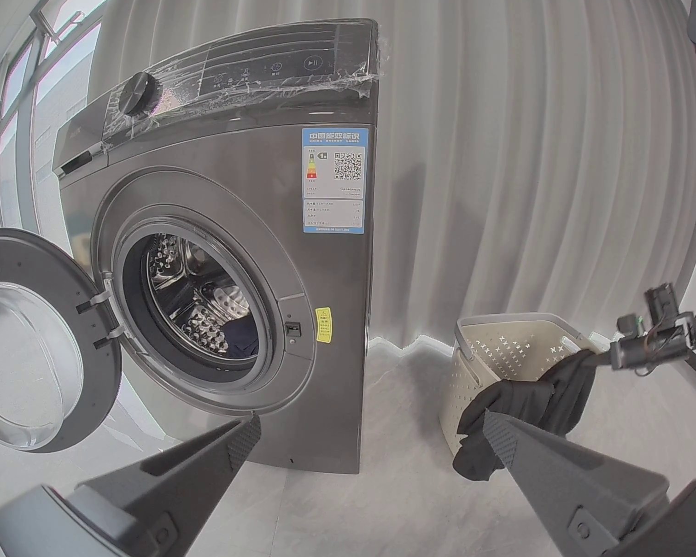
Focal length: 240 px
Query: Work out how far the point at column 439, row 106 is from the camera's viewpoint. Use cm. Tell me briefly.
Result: The depth of the point at column 439, row 106 is 62 centimetres.
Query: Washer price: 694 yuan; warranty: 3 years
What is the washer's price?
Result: The washer's price is 694 yuan.
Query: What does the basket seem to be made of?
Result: Beige plastic
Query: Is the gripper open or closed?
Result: Wide open
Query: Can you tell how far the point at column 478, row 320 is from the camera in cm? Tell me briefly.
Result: In camera coordinates, the point at column 478, row 320 has a depth of 56 centimetres.
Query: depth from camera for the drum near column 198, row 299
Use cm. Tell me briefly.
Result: In this image, the depth of the drum near column 198, row 299 is roughly 67 centimetres.
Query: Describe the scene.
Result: A dark grey front-loading washing machine stands with its door open in front of pale grey curtains. To its right, a beige basket sits on the light floor with dark cloth hanging over its edge. Two gripper jaws reach in from the bottom of the view, and part of another mechanical device is visible at the right.
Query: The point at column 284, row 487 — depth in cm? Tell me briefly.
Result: The point at column 284, row 487 has a depth from the camera of 46 centimetres.
